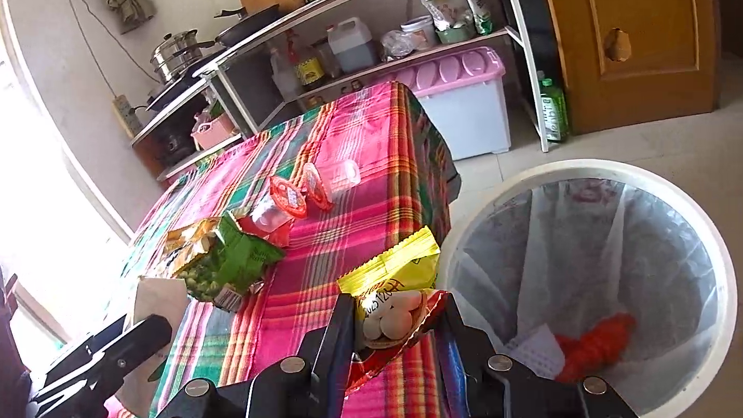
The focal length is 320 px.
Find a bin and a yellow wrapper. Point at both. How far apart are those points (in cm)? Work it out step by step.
Bin: at (580, 242), depth ~ 29.2 cm
Yellow wrapper: at (407, 265), depth ~ 12.3 cm
Difference across the image ~ 19.0 cm
Depth difference = 29.2 - 12.3 = 16.9 cm
Total distance = sqrt(difference across the image**2 + depth difference**2) = sqrt(19.0**2 + 16.9**2) = 25.4 cm
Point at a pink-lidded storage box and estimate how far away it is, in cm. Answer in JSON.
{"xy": [459, 87], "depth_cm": 92.0}
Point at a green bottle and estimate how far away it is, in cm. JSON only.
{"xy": [556, 129], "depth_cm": 96.4}
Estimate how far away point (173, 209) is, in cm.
50.4
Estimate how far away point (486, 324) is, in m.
0.28
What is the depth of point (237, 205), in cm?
37.8
